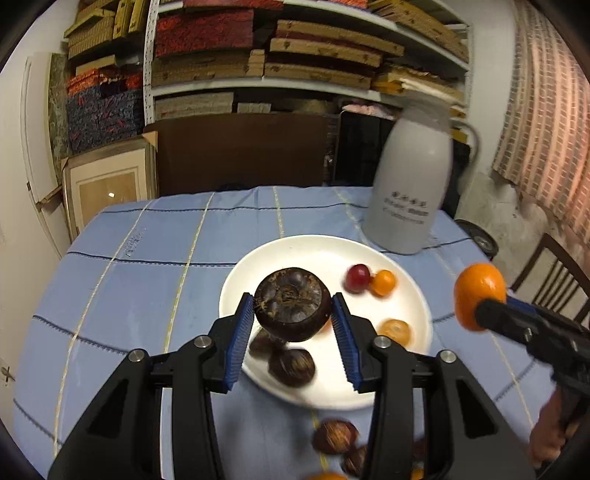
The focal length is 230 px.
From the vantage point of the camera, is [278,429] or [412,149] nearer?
[278,429]

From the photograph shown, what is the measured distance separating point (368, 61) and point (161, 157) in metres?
1.101

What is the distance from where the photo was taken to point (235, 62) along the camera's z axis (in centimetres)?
74.5

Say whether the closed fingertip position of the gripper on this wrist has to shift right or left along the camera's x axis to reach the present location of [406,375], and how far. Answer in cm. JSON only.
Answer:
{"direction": "right", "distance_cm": 3.8}

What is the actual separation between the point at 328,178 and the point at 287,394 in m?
1.108

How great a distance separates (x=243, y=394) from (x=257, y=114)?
1037 mm

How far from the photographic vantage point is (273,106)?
3.207 ft

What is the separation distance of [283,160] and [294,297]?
3.384 feet

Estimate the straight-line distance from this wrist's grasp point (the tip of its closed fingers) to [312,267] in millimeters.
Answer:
208

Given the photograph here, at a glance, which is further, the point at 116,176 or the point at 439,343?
the point at 116,176

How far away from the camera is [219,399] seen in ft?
0.591

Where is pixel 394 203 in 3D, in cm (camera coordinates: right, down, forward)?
(17.4, -6.8, 35.5)

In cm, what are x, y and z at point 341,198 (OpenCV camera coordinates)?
(12.2, -10.9, 54.0)

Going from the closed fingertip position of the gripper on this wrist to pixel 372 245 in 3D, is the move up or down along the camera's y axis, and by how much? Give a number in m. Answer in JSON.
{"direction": "up", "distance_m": 0.031}

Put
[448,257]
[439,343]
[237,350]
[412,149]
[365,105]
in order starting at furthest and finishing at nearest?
[365,105], [448,257], [412,149], [439,343], [237,350]

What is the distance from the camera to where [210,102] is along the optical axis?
872 millimetres

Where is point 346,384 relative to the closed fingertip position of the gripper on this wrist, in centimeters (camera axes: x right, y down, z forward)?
(5.7, 11.1, 6.6)

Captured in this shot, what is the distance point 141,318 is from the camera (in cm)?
23.9

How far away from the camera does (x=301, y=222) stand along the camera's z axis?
449 millimetres

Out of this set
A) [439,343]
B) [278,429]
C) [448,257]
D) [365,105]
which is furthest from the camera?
[365,105]

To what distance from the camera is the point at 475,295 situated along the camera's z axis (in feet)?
0.327

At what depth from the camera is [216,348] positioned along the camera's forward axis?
0.253ft

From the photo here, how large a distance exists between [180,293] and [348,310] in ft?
0.852

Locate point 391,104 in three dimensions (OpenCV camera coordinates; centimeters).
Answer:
(55.0, -76.6, 99.7)

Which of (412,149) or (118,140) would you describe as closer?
(412,149)

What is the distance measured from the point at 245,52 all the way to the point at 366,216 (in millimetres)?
907

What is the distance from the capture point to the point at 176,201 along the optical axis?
19.09 inches
